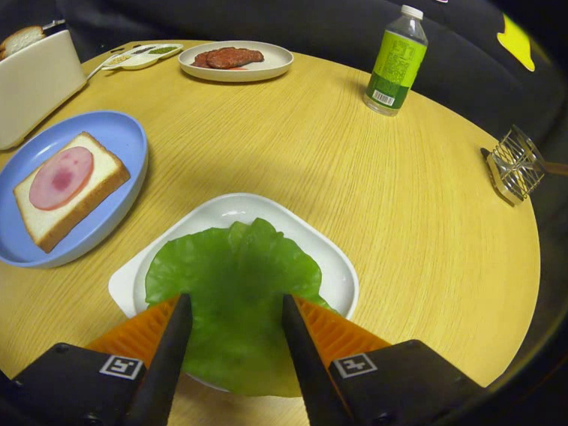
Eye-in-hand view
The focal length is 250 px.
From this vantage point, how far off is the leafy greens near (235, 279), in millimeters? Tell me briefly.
Roughly 153 millimetres from the viewpoint.
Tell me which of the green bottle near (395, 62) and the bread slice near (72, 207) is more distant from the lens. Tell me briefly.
It's the green bottle.
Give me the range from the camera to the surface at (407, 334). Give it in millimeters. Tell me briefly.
Its depth is about 159 millimetres.
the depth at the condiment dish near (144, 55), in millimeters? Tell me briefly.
Roughly 352 millimetres.
